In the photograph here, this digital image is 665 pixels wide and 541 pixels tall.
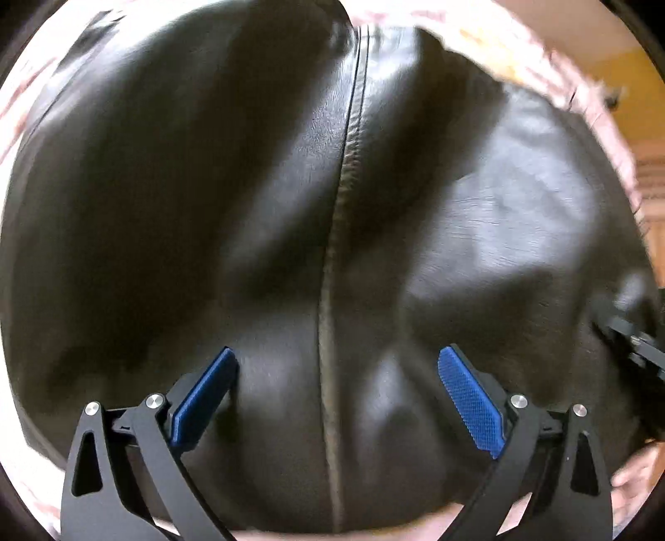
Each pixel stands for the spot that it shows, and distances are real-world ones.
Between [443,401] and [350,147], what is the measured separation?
6.08 inches

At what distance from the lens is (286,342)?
132 mm

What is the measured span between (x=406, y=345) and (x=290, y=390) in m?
0.070

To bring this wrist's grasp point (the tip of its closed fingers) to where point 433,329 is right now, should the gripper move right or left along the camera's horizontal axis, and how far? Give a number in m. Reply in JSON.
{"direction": "right", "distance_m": 0.057}

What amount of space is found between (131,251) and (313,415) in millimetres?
126

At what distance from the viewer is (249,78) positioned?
0.358ft

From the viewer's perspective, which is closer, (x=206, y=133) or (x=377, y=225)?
(x=206, y=133)

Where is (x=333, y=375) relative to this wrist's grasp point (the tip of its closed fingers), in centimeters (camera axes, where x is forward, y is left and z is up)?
(0.1, 0.1, -1.9)

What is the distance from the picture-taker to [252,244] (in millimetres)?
127

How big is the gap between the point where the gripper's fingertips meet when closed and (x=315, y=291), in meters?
0.030

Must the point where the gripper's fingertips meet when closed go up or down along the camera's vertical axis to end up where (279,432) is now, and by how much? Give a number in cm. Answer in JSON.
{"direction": "down", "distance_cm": 4.3}

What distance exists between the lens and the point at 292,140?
5.03 inches

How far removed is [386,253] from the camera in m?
0.150

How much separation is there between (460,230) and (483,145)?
0.079 meters

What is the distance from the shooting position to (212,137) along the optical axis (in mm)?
109

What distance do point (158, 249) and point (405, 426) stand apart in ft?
0.520

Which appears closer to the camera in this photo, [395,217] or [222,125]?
[222,125]

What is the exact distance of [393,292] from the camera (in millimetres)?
149

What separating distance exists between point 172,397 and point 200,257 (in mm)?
73

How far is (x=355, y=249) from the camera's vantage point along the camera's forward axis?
0.480 feet

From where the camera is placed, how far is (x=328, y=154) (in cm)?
13.5

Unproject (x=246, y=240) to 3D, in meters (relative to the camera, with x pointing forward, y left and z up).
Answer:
(0.126, 0.046, 0.018)

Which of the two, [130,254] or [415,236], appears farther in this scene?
[415,236]

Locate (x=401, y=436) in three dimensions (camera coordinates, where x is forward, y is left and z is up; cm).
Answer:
(11.4, -3.5, -8.6)

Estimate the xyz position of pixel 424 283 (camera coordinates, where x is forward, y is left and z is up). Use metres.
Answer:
(0.146, -0.053, -0.005)
